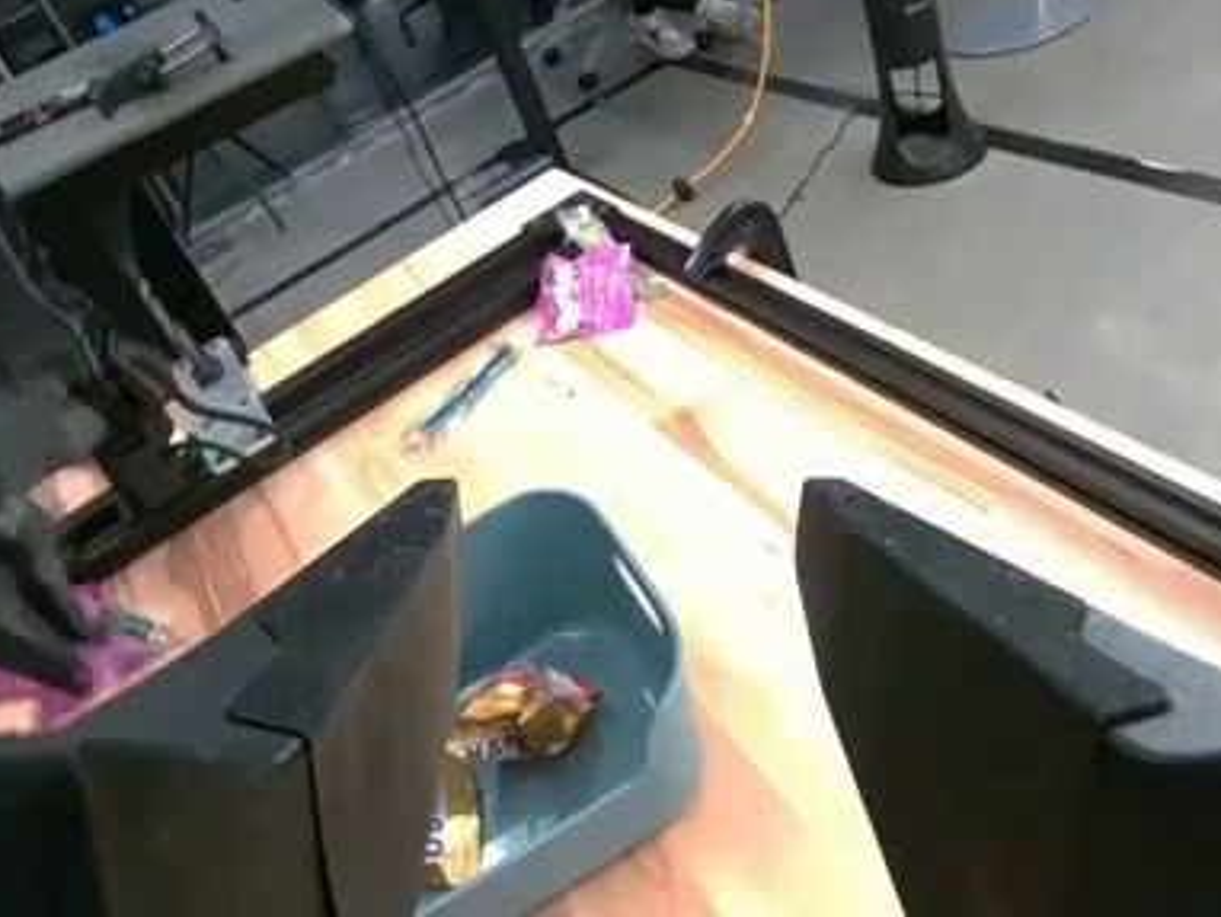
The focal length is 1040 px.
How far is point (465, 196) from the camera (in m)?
3.060
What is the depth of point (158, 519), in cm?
69.9
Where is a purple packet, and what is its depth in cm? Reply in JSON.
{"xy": [586, 282], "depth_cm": 73.5}
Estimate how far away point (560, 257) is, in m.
0.778
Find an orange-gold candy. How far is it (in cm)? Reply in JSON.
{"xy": [522, 714], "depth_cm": 44.9}
